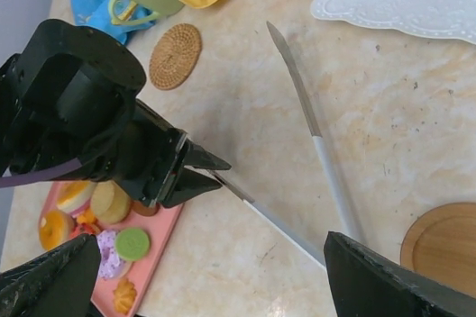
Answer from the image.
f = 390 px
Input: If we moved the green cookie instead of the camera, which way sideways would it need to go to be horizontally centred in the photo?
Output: right
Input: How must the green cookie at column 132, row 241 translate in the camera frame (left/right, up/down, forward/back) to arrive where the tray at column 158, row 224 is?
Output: right by 3.3 centimetres, then up by 2.2 centimetres, then forward by 0.6 centimetres
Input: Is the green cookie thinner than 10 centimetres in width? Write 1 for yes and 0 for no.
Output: 1
